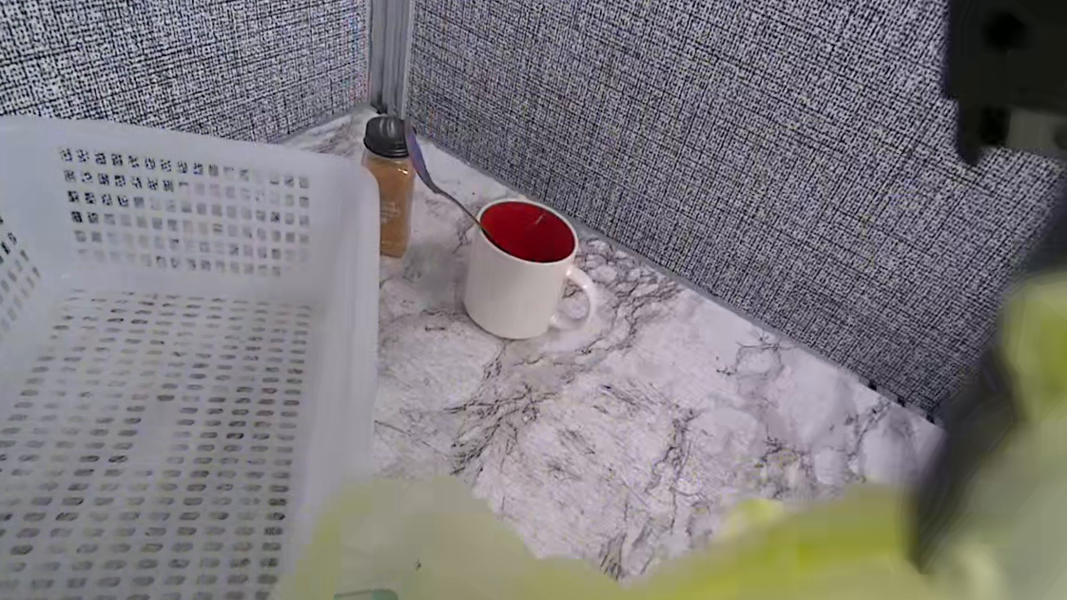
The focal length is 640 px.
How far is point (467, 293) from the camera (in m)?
0.526
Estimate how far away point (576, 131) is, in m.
0.694
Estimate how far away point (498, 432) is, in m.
0.466
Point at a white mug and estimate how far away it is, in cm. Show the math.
Pixel: (520, 278)
Endpoints: (525, 338), (539, 204)
Apparent size = √((539 - 525)² + (338 - 204)²) = 135 px
True size ≈ 10.5 cm
Distance = focal length × true size / apparent size = 640 × 10.5 / 135 = 49.8 cm
